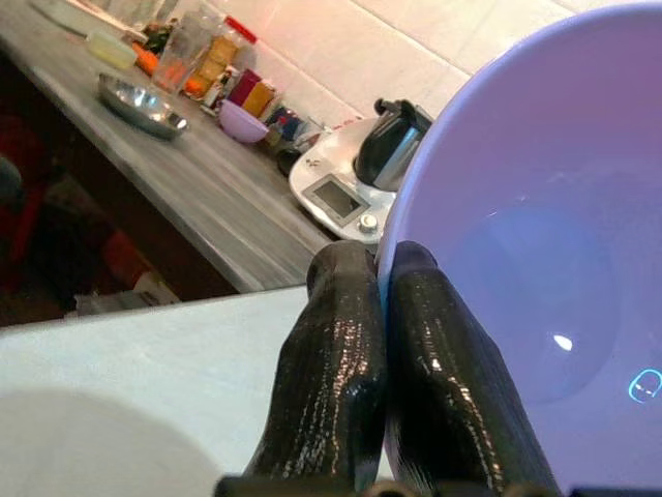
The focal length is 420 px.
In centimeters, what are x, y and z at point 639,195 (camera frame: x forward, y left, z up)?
(12.9, -9.4, 1.5)

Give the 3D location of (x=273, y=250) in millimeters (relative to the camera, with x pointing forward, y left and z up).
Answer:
(580, 81, -10)

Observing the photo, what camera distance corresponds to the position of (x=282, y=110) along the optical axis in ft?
3.80

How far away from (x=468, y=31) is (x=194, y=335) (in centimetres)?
104.5

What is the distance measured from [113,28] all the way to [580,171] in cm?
115.5

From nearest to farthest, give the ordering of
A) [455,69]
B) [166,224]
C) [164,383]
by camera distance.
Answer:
[164,383]
[166,224]
[455,69]

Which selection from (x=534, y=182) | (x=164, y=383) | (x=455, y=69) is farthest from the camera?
(x=455, y=69)

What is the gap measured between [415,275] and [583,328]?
9.4cm

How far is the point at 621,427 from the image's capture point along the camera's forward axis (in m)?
0.13

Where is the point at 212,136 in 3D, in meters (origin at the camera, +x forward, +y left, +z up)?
(0.939, 0.269, 0.239)

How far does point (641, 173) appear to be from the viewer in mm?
126

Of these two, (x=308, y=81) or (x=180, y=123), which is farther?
(x=308, y=81)

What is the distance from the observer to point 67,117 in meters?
0.56

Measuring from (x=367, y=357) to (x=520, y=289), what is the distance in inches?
3.47

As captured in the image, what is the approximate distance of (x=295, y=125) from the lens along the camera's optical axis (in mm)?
1163

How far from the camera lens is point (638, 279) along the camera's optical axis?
0.440 ft

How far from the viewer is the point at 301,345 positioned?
0.208ft

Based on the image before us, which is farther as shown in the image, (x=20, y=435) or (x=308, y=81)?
(x=308, y=81)

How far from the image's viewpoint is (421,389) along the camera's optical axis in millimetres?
60

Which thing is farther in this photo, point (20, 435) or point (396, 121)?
point (396, 121)

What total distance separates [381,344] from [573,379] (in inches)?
4.11

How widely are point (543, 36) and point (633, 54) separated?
0.104 feet

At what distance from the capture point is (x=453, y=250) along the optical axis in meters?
0.12
